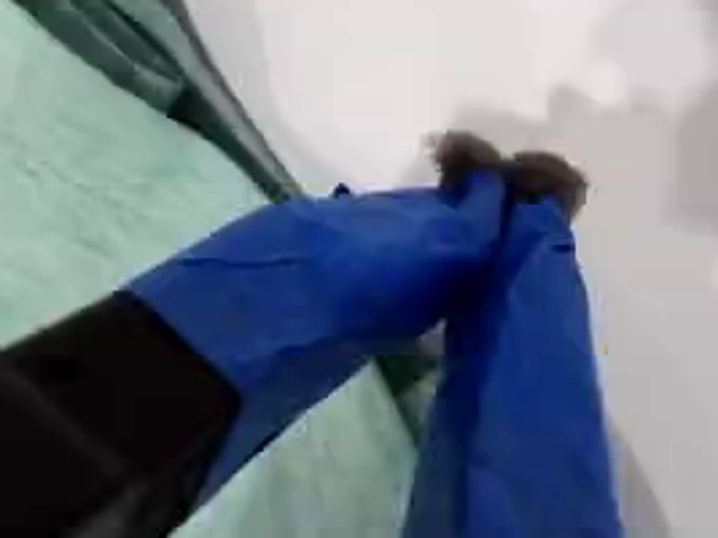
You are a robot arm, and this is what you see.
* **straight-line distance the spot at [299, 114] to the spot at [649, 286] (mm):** 77
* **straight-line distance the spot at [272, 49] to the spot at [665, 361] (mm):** 98
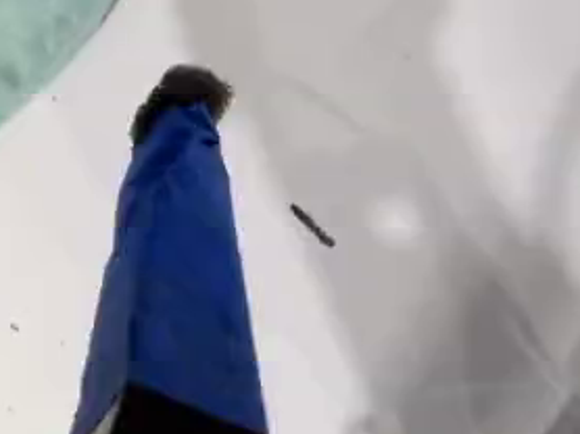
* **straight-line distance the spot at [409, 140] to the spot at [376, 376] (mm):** 69
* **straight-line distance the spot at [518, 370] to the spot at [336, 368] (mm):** 50
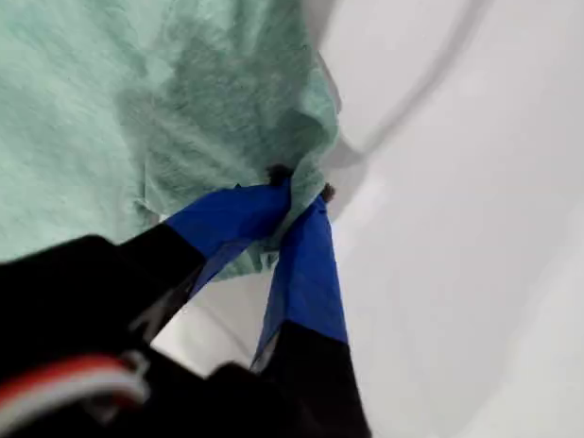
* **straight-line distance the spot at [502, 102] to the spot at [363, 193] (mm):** 65
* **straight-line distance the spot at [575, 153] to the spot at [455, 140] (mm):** 43
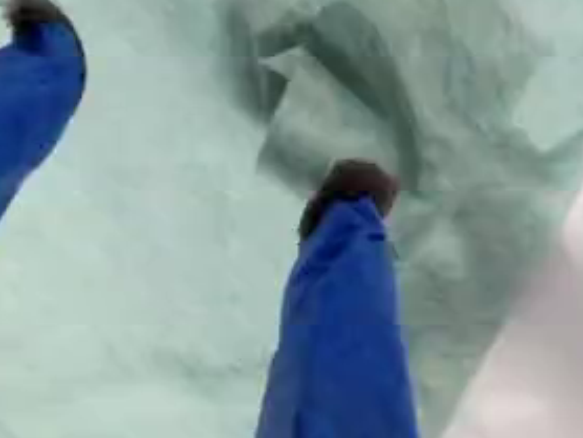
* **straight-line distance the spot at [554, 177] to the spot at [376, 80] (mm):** 50
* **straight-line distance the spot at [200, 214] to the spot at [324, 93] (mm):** 61
